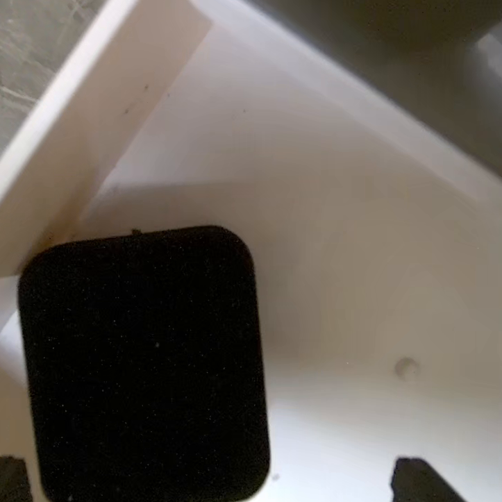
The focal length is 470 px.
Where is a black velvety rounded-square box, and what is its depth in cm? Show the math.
Location: (139, 308)
Endpoints: (29, 384), (261, 359)
Span in pixels = √((261 - 29)² + (384 - 359)²) = 233 px
Physical span ≈ 5.3 cm
Depth = focal length · physical span / span in pixels = 470 · 5.3 / 233 = 10.7 cm
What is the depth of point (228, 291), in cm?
10.5
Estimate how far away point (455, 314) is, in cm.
12.4
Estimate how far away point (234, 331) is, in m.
0.105
